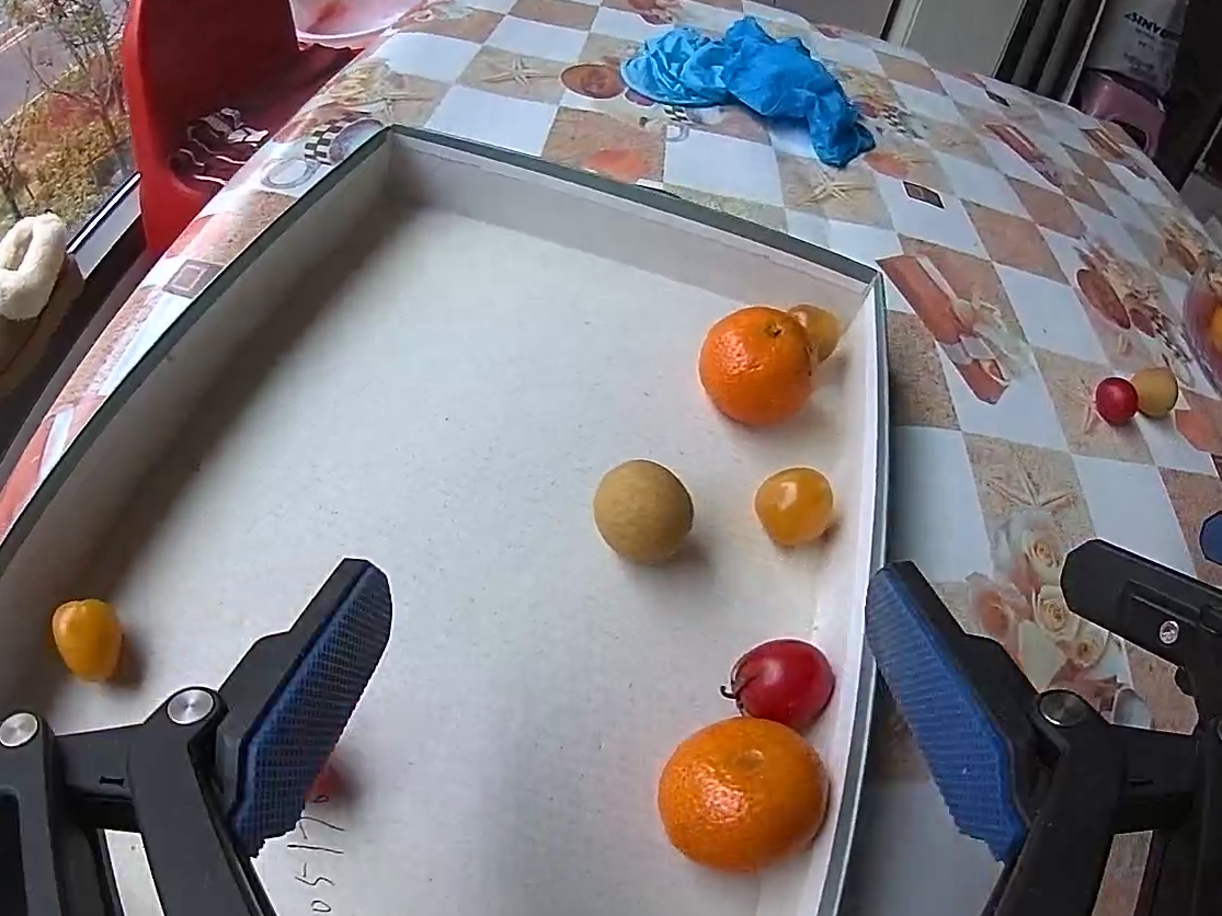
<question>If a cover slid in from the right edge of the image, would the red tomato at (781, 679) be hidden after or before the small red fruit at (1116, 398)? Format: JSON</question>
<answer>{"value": "after"}</answer>
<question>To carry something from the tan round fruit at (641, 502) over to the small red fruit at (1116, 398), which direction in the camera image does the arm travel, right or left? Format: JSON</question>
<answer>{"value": "right"}</answer>
